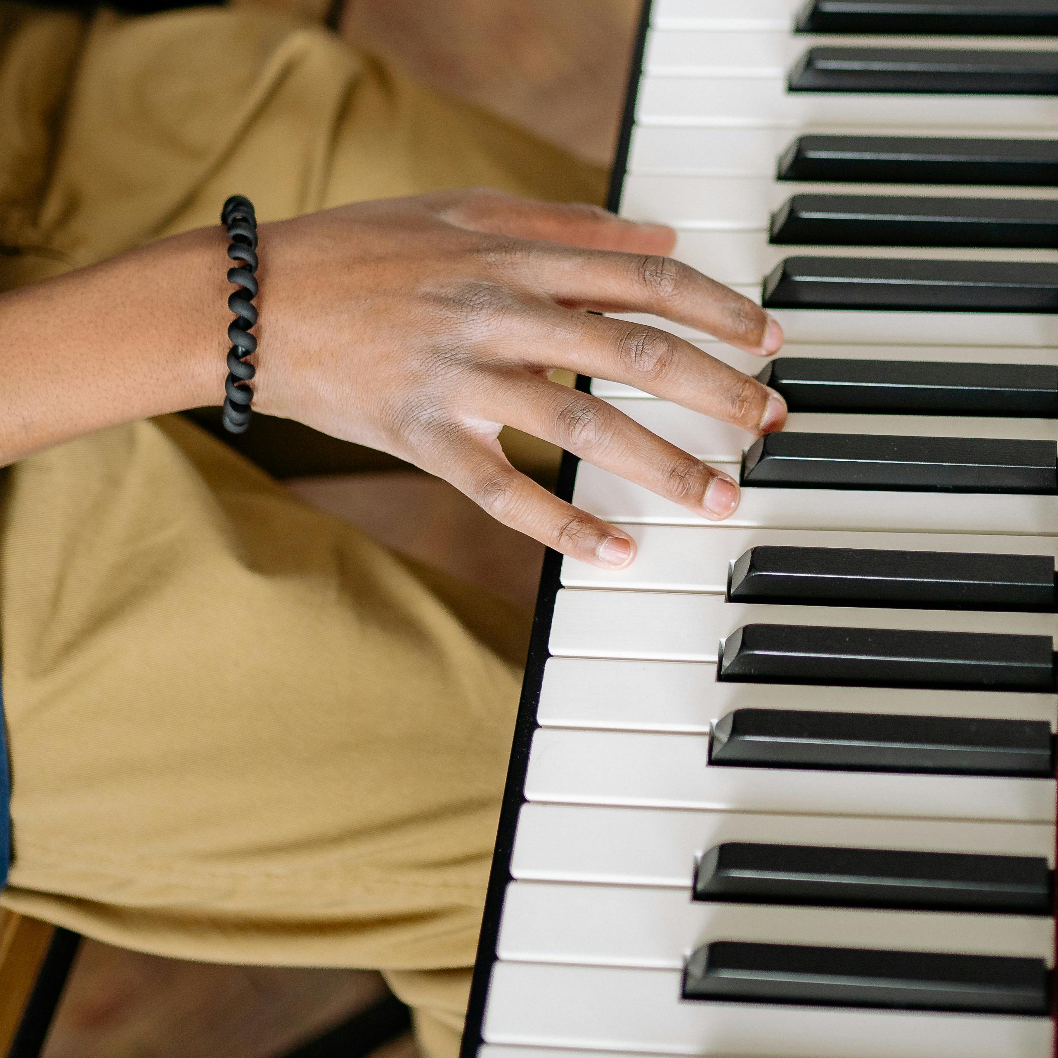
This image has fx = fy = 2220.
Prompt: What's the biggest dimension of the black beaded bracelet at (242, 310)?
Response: approx. 6.8 centimeters

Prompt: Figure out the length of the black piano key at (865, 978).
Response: approx. 9.1 centimeters

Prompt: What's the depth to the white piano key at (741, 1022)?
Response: approx. 55.9 centimeters

